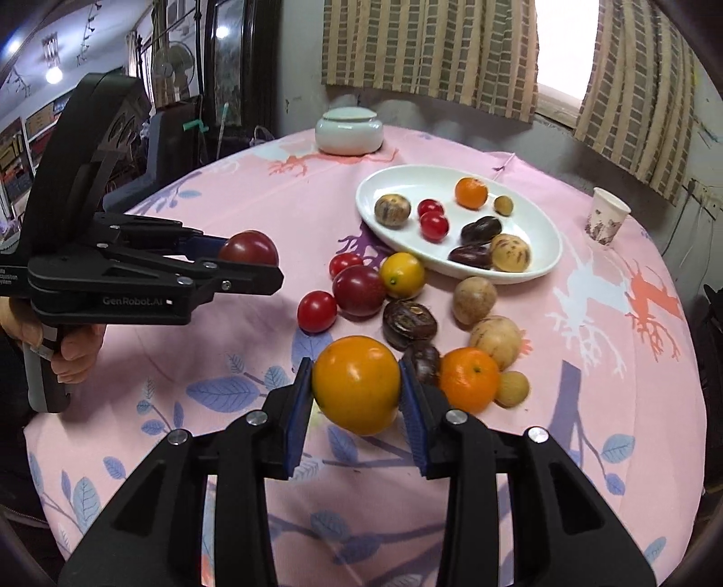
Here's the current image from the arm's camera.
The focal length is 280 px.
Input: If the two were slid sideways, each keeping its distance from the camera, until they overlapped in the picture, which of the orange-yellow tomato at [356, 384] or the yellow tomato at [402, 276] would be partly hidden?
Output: The yellow tomato.
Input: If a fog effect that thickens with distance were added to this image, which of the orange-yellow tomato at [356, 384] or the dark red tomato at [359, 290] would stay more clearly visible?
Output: The orange-yellow tomato.
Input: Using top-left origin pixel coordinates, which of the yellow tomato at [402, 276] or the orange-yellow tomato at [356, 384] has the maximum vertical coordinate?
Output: The orange-yellow tomato.
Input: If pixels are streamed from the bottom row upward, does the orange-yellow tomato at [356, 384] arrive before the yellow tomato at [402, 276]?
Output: Yes.
